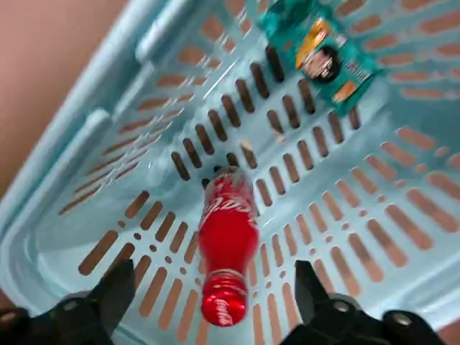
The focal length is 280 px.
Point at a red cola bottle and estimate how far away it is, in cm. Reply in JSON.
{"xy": [226, 262], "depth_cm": 18.0}
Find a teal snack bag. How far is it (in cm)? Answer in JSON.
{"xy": [320, 50], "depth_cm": 24.7}
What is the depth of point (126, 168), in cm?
27.5
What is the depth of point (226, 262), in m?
0.18
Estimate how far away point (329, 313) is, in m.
0.09
